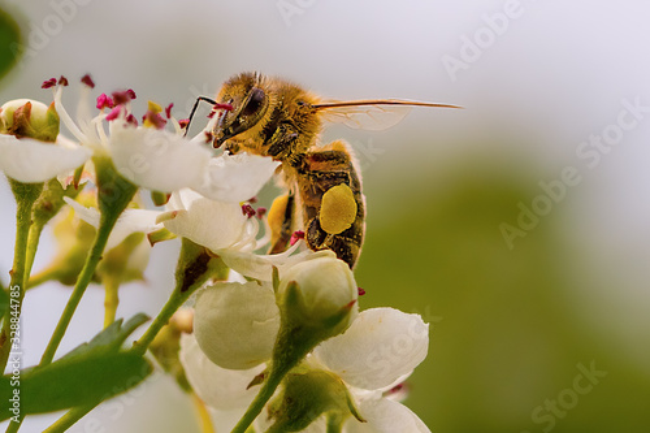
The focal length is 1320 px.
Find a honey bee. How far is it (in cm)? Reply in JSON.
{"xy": [302, 156], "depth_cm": 8.4}
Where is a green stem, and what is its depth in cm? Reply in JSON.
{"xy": [107, 220], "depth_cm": 6.9}
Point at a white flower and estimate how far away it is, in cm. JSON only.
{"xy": [228, 234], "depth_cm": 7.1}
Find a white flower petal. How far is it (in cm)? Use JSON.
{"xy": [268, 262], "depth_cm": 7.0}
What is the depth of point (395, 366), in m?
0.070
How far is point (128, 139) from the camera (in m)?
0.067
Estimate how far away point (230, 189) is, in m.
0.067
